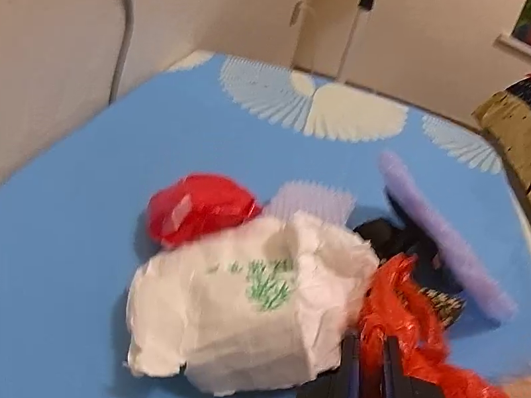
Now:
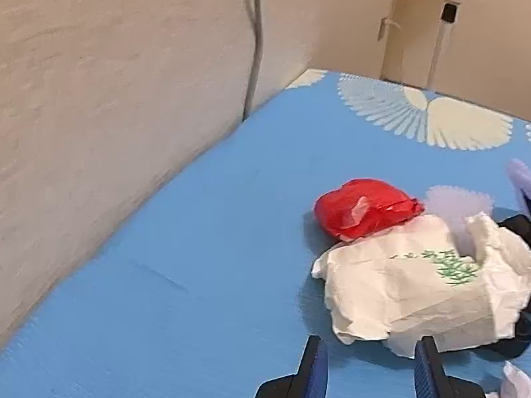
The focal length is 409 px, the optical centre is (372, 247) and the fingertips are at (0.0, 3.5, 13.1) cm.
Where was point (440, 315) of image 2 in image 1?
[240, 348]
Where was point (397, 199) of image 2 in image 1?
[229, 198]
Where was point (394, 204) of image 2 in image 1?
[222, 205]
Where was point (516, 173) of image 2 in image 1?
[387, 169]
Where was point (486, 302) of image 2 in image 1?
[297, 335]
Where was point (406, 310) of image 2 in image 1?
[203, 339]
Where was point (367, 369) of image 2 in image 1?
out of view
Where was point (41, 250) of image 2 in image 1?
out of view
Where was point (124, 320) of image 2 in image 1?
out of view
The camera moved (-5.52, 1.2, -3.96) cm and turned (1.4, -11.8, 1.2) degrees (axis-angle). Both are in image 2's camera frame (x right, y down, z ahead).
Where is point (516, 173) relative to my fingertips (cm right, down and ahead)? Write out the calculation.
Match in image 1: (387, 169)
Lens distortion: too large to triangulate
Estimated depth ≈ 33.3 cm
Right of the camera ≈ 12.4 cm
Down from the camera ≈ -6.3 cm
From the fingertips = (right, down, depth) − fingertips = (12.4, -6.3, 33.3) − (0.0, 3.5, 13.1) = (12.4, -9.8, 20.2) cm
Would closing now pinch that exact spot? no
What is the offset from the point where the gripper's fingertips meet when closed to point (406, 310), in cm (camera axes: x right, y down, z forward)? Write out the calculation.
Match in image 1: (203, 339)
Lens distortion: too large to triangulate
Estimated depth ≈ 21.3 cm
Right of the camera = (x − centre x) × depth / focal length = (406 − 372) × 21.3 / 409 = 1.8 cm
Down from the camera = (y − centre y) × depth / focal length = (310 − 247) × 21.3 / 409 = 3.3 cm
From the fingertips = (right, down, depth) − fingertips = (1.8, 3.3, 21.3) − (0.0, 3.5, 13.1) = (1.8, -0.2, 8.2) cm
Would closing now pinch that exact spot? no
